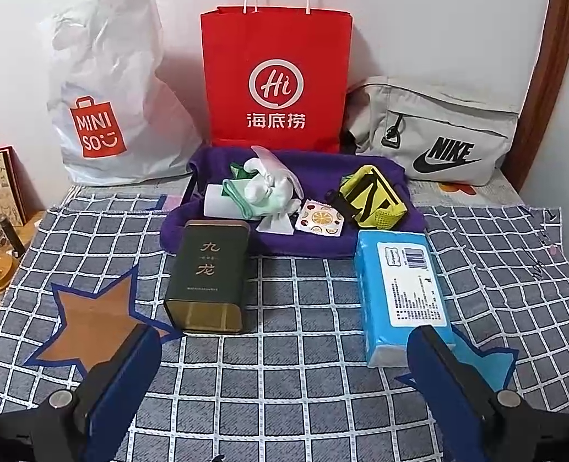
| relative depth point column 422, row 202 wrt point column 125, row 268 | 0.134m |
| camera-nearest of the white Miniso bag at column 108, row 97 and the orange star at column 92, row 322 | the orange star |
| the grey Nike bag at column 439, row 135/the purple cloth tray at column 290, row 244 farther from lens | the grey Nike bag |
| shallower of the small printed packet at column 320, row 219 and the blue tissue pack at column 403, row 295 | the blue tissue pack |
